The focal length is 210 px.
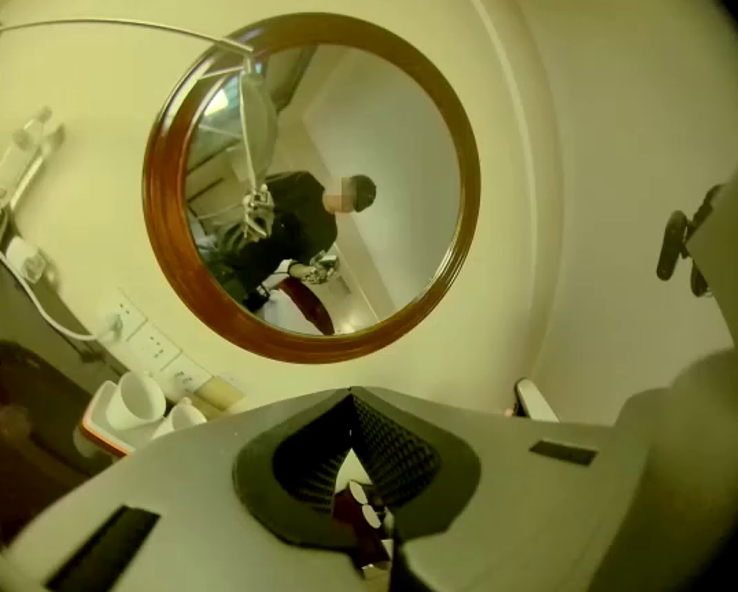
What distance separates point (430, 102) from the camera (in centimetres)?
37.9

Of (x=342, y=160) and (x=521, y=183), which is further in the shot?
(x=521, y=183)

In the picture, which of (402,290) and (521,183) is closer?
(402,290)

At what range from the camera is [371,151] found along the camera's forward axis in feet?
1.23

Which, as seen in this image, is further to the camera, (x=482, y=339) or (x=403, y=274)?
(x=482, y=339)

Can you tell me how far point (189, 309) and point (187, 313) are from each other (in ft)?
0.11

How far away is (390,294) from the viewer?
1.781ft

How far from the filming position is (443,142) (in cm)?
44.2

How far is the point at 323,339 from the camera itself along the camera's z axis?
482mm

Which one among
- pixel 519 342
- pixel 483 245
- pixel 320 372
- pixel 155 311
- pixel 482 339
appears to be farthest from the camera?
pixel 519 342

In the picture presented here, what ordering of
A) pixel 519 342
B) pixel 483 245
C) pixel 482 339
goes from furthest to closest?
pixel 519 342
pixel 482 339
pixel 483 245

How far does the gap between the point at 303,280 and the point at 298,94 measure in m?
0.36

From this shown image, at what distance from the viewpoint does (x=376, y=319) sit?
554 mm

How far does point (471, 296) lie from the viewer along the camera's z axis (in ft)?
2.45

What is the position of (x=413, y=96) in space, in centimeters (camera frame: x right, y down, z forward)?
(11.6, -45.8, 36.0)

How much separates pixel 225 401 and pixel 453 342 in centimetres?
80.6

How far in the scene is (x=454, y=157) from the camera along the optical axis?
475 millimetres

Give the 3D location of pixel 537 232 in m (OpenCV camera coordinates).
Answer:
(0.829, -0.294, 0.851)

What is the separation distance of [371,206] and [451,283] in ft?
1.21

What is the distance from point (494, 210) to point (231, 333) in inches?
33.18

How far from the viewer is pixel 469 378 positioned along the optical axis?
109.8cm

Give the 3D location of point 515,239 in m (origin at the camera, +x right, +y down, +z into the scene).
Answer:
(0.629, -0.231, 0.781)

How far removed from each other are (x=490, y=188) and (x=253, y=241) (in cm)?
70.1
